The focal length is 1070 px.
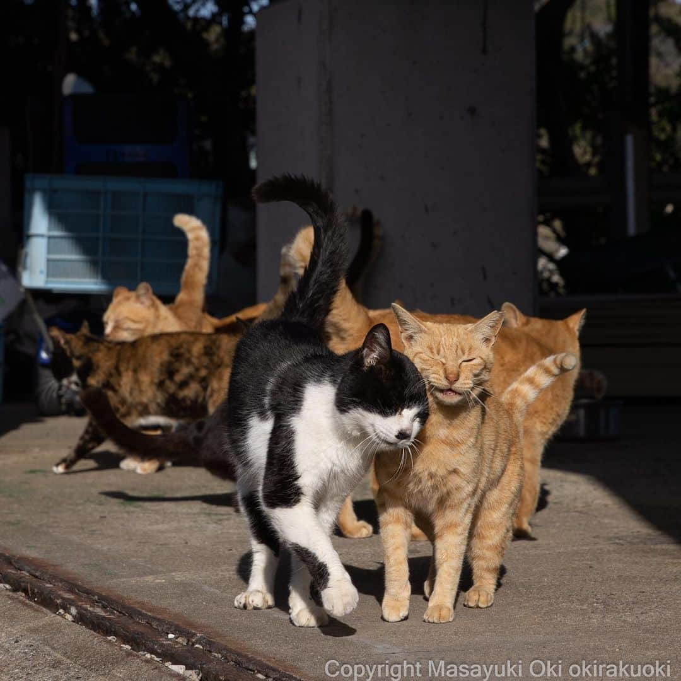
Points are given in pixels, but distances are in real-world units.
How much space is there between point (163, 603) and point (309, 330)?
39.1 inches

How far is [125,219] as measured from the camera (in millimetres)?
8125

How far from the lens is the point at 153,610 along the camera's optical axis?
10.1ft

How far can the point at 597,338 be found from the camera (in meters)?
8.30

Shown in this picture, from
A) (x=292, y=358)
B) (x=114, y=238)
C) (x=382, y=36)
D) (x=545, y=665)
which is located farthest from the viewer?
(x=114, y=238)

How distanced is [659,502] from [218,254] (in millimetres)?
4451

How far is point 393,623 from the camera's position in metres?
3.03

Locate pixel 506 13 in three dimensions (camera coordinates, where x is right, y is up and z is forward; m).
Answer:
(1.02, 2.02, 6.63)

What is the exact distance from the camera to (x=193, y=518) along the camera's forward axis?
4.58 metres

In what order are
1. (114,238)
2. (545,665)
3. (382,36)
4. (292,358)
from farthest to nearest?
(114,238)
(382,36)
(292,358)
(545,665)

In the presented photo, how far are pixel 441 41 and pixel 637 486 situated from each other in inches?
117

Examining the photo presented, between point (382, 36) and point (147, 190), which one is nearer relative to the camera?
point (382, 36)

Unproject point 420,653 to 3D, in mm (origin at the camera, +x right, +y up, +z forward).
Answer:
(201, -790, 2709)

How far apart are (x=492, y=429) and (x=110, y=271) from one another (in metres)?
5.28

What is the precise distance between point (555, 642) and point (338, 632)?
596 millimetres

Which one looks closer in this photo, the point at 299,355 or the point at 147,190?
the point at 299,355

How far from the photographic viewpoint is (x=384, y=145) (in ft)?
21.5

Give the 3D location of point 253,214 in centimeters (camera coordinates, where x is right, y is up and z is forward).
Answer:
(-79, 114, 970)

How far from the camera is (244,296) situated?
9664 millimetres

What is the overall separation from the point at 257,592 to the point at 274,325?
0.87 meters

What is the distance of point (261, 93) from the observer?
705 centimetres

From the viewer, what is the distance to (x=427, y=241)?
6527mm

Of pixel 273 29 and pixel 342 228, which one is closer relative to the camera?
pixel 342 228
